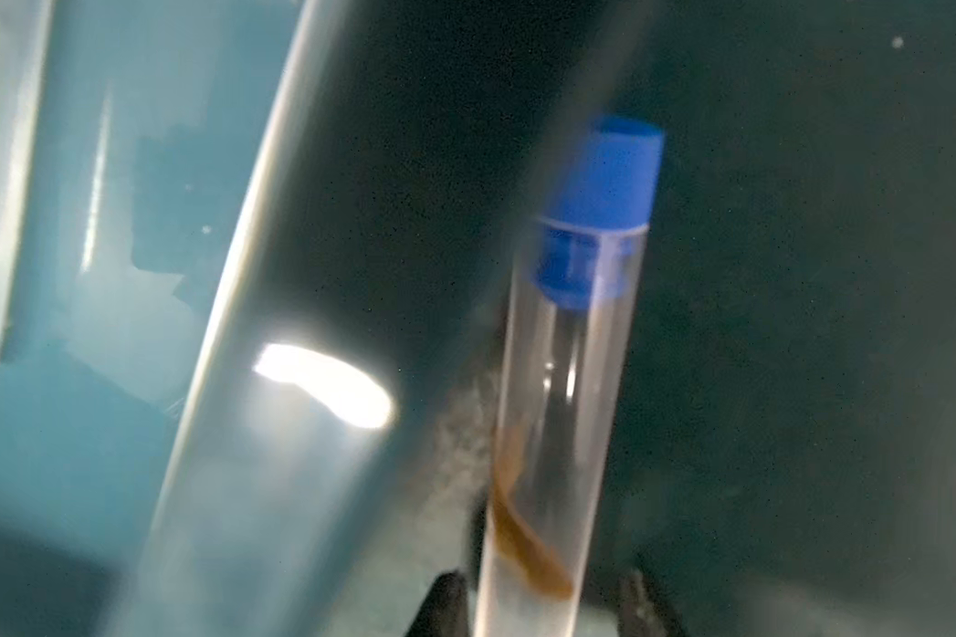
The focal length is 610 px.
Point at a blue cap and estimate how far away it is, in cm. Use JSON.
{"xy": [602, 199], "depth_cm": 7.4}
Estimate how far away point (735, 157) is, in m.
0.077
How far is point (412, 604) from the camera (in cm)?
10.7
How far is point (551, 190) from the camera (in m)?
0.077
